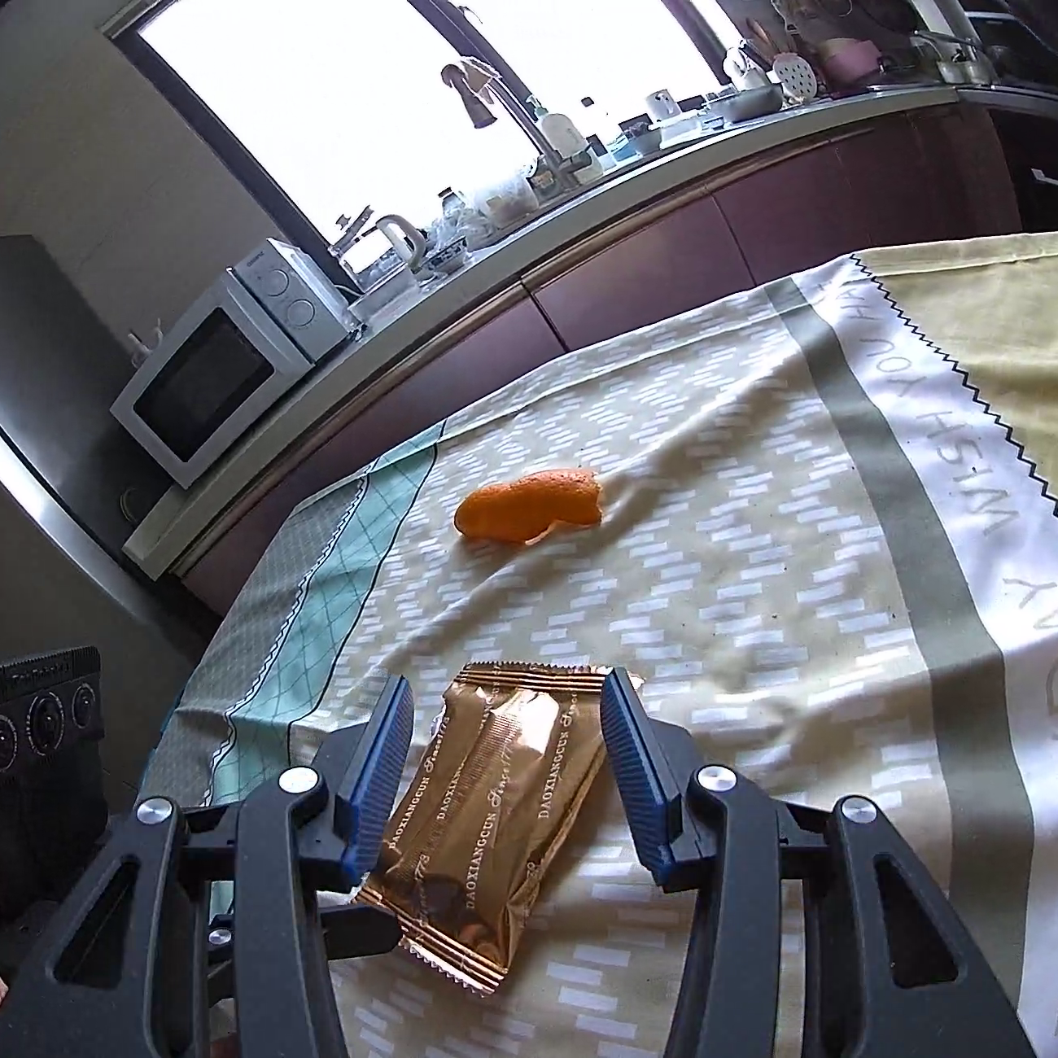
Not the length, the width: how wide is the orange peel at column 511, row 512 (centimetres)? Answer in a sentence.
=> I'd estimate 2.9 cm.
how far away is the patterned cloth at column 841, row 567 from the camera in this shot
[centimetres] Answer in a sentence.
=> It's about 13.4 cm away.
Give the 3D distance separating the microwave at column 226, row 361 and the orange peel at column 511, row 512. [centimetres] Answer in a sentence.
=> The distance is about 76.1 cm.
